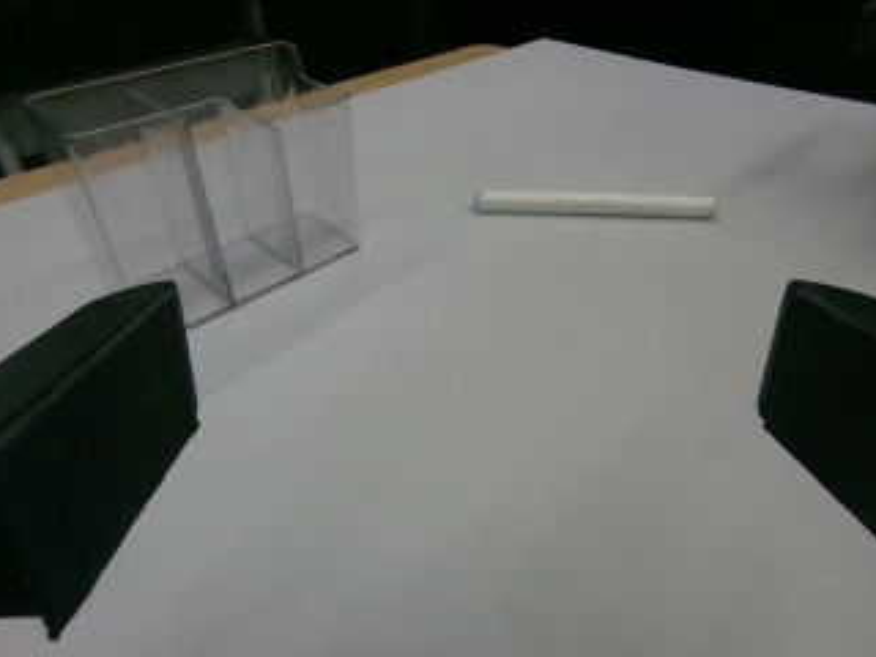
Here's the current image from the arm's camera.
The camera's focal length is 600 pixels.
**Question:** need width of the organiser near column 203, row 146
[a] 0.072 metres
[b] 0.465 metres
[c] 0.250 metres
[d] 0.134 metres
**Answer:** d

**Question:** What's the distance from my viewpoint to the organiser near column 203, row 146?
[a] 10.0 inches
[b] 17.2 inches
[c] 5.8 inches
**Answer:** a

